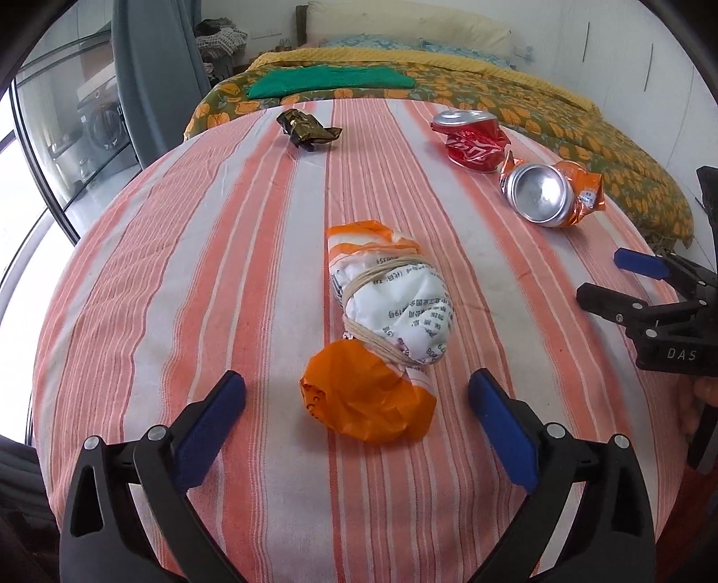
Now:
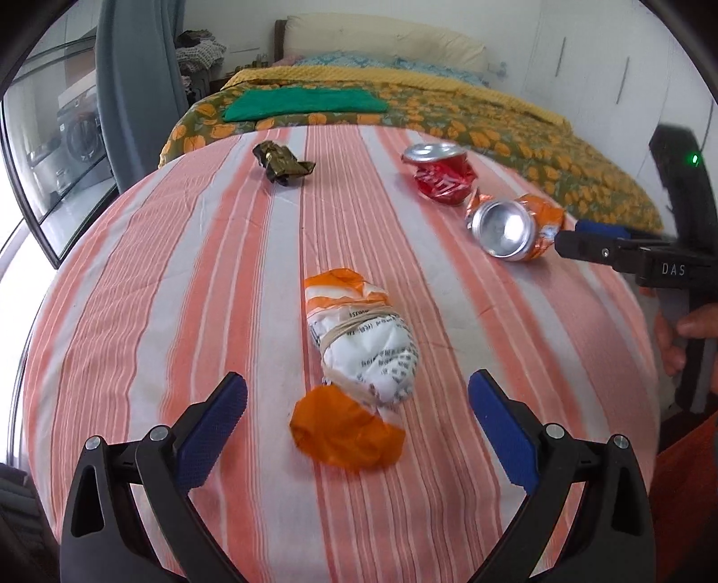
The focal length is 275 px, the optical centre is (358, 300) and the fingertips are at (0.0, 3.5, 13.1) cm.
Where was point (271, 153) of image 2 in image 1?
[295, 120]
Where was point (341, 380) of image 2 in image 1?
[365, 334]
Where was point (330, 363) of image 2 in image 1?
[353, 316]
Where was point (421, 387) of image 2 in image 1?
[455, 351]
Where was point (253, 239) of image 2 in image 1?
[276, 199]
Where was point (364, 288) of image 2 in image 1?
[393, 235]
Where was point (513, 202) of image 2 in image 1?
[548, 166]
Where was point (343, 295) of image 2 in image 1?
[370, 241]
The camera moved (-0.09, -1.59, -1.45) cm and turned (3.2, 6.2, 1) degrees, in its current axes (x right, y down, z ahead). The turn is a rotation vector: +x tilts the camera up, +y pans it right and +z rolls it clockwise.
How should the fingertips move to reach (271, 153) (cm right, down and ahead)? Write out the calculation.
In image 1: (295, 120)
Lens distortion: too large to triangulate
Estimated depth ≈ 25.2 cm
Right of the camera ≈ -9.3 cm
Down from the camera ≈ -15.6 cm
From the fingertips = (right, down, depth) − fingertips = (-9.3, -15.6, 25.2) − (0.0, 3.5, 13.1) = (-9.3, -19.1, 12.1) cm
Between the fingers? no
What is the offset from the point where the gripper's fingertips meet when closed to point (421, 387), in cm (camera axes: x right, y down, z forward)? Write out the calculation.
In image 1: (455, 351)
Lens distortion: too large to triangulate
Estimated depth ≈ 13.8 cm
Right of the camera ≈ 3.3 cm
Down from the camera ≈ 4.6 cm
From the fingertips = (right, down, depth) − fingertips = (3.3, 4.6, 13.8) − (0.0, 3.5, 13.1) = (3.3, 1.1, 0.7) cm
Between the fingers? maybe
